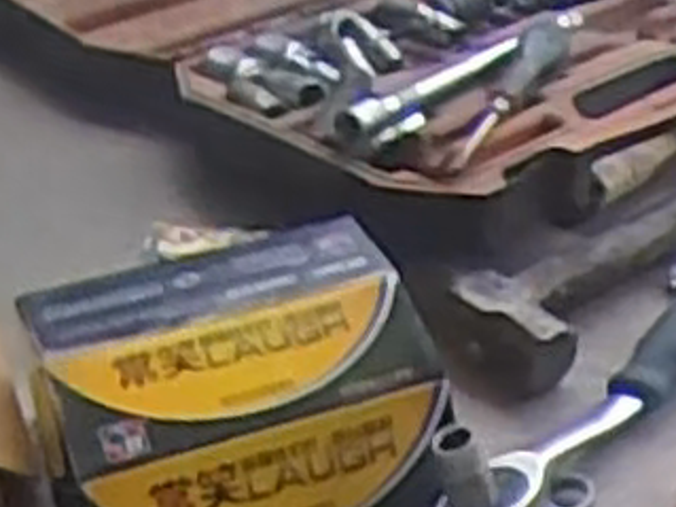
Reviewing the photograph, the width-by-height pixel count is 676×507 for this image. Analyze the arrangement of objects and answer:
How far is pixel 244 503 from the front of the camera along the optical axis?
66.2 centimetres

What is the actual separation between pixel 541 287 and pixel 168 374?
21.1 centimetres

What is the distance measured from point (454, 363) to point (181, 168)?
9.80 inches

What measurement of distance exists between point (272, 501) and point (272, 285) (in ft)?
0.362

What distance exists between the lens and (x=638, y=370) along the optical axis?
0.749 m

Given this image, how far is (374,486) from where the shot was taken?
26.63 inches

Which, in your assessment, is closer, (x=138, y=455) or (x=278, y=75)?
(x=138, y=455)

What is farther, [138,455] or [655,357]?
[655,357]

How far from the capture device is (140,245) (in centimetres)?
87.4

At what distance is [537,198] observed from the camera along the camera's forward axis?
840 mm

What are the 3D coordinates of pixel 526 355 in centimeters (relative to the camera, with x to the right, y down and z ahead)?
(9.6, 5.2, 76.0)

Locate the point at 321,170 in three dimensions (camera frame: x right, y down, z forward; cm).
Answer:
(-0.9, -4.6, 83.0)

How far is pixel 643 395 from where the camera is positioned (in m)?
0.739

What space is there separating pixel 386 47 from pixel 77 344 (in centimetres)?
34.5

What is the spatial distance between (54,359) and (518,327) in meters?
0.230

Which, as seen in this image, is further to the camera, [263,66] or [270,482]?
[263,66]

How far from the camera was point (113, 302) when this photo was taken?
720 millimetres

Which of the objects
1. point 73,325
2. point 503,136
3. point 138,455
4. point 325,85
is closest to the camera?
point 138,455

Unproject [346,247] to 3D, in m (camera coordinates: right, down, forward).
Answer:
(0.004, -0.003, 0.743)

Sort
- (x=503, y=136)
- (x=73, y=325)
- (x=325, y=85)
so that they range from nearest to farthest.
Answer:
(x=73, y=325) → (x=503, y=136) → (x=325, y=85)

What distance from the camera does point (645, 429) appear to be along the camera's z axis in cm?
72.6

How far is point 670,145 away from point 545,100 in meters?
0.093

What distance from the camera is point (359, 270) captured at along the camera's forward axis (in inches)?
28.80
